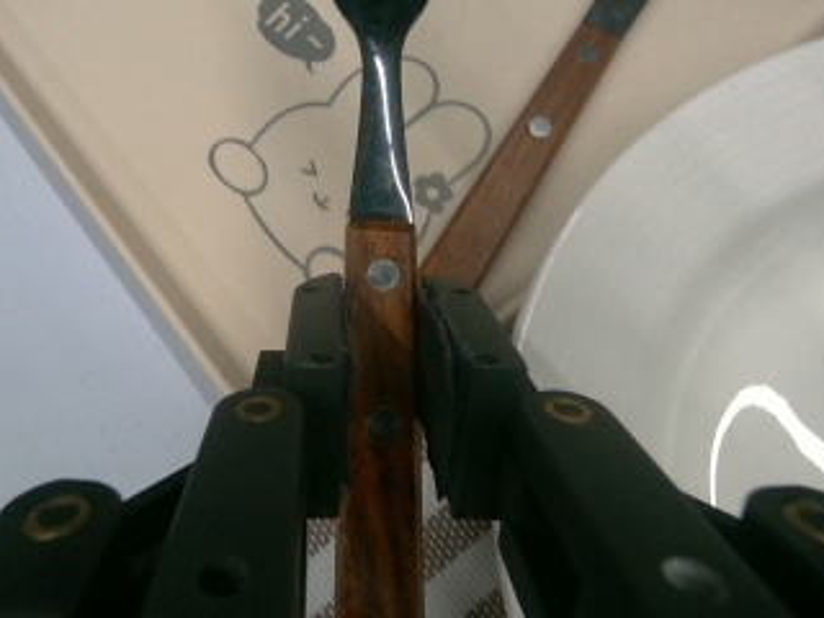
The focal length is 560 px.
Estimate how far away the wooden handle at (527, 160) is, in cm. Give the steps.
Actual size ≈ 1.4 cm
Opposite edges: (500, 144), (544, 171)
Size in the image = sqrt((544 - 500)^2 + (171 - 144)^2) = 52 px
Distance from the camera = focal length * actual size / size in the image = 560 * 1.4 / 52 = 15.1 cm
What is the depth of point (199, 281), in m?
0.163
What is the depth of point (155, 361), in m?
0.162
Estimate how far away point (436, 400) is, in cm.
8.5
